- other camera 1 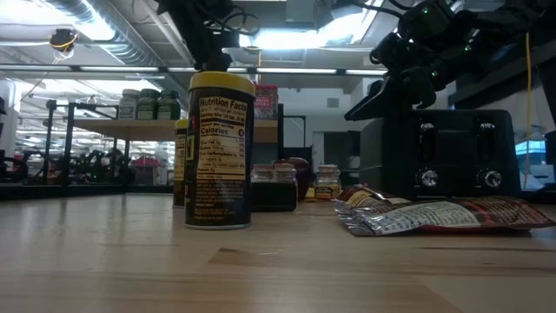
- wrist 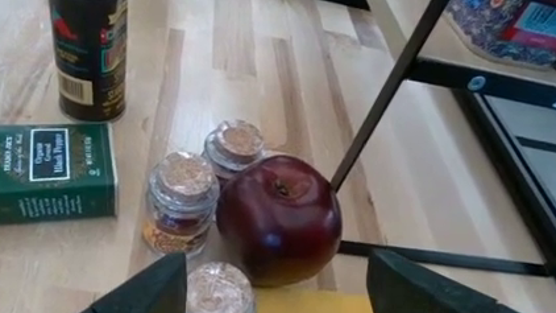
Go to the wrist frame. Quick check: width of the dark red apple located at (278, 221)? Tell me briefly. Around 6.1 cm, I'd say.
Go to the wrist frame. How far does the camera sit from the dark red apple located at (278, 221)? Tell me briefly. About 21.2 cm from the camera.
